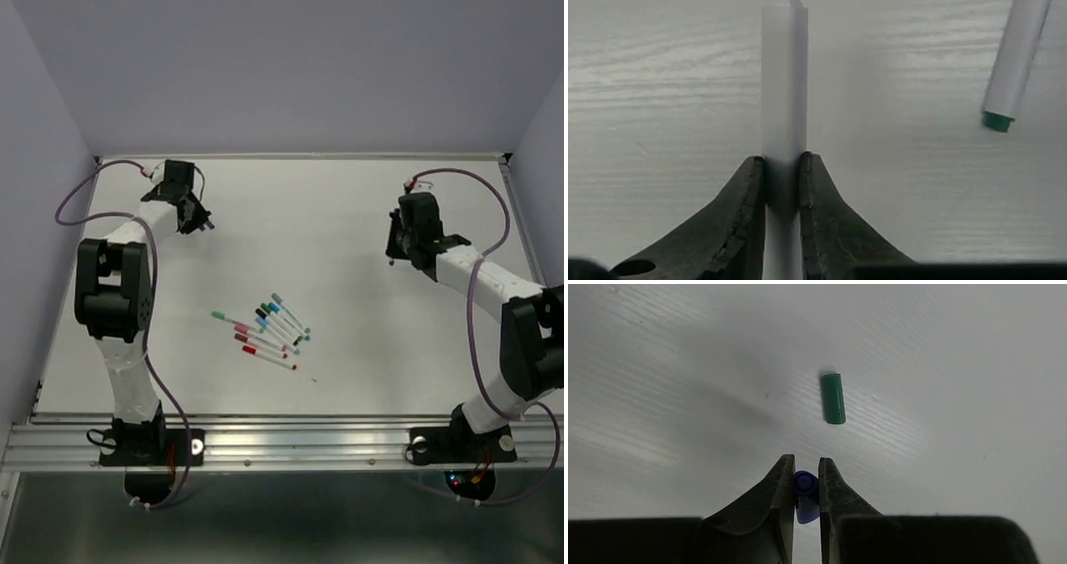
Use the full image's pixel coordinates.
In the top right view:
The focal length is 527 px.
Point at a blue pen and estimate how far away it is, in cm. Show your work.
Position in the image: (784, 64)
Endpoints: (760, 128), (806, 128)
Apparent size = 806 − 760 = 46 px
Real size ≈ 1.2 cm
Depth = focal length × real size / apparent size = 527 × 1.2 / 46 = 13.7 cm
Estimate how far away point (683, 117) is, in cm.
23.5
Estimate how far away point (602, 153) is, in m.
0.239
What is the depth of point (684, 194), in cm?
23.6
